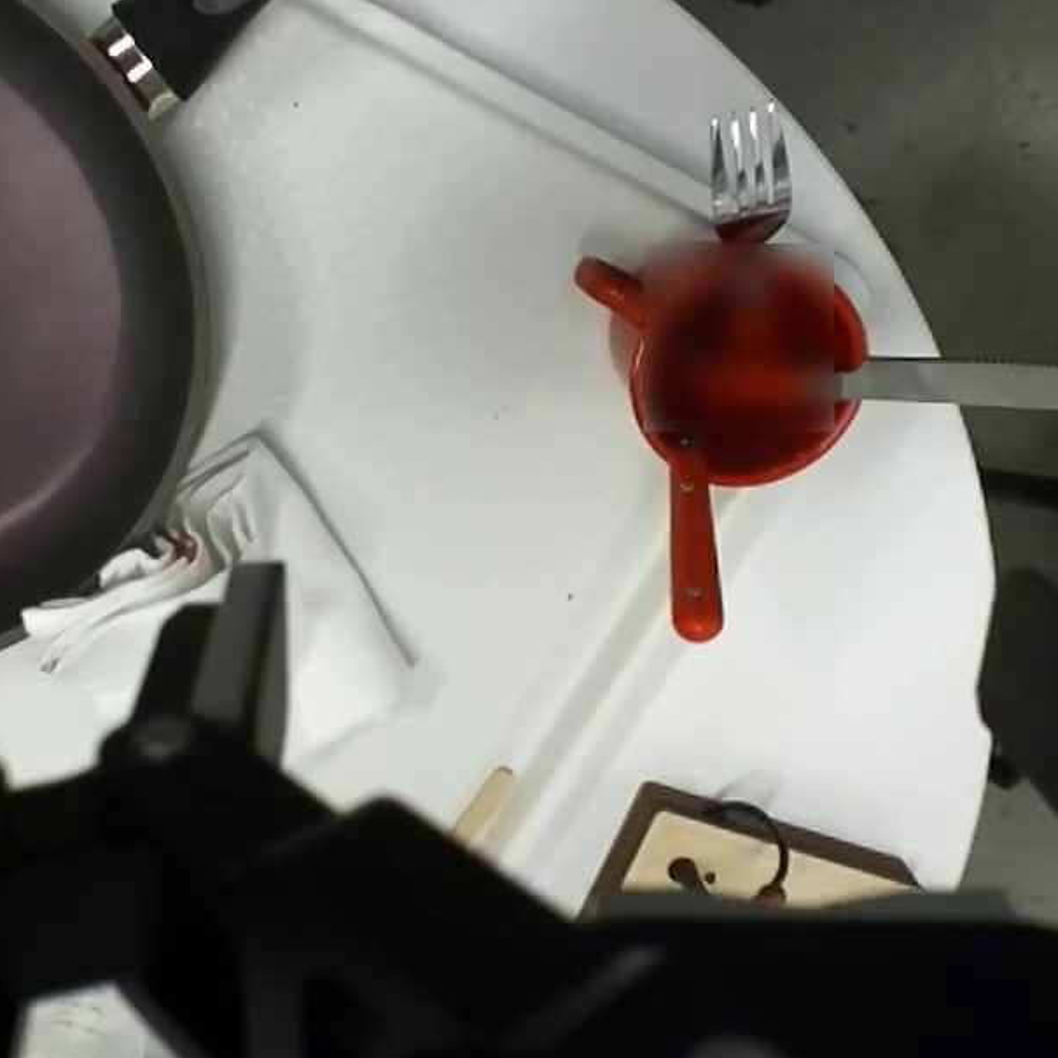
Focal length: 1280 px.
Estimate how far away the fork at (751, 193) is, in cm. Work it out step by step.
Physical size: about 4.7 cm
Edge pixels: (749, 111), (753, 242)
Size in pixels = sqrt((753 - 749)^2 + (242 - 111)^2) = 131 px
Depth = focal length * physical size / size in pixels = 1280 * 4.7 / 131 = 45.9 cm
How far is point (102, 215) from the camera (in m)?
0.544
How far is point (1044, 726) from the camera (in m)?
0.141
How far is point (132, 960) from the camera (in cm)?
10.2
